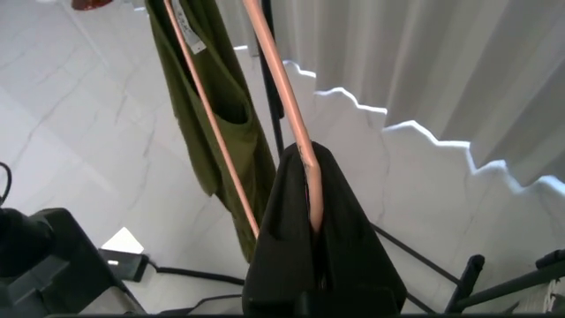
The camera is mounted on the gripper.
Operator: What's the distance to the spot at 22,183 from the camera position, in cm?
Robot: Approximately 139.4 cm.
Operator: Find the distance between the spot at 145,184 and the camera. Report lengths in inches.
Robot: Somewhere near 52.9 in.
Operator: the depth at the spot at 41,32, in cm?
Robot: Approximately 231.9 cm.
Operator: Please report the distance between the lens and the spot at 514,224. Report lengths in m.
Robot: About 1.072 m.
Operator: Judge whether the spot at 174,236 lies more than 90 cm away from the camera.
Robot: Yep.
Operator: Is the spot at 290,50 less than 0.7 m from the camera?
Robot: Nope.
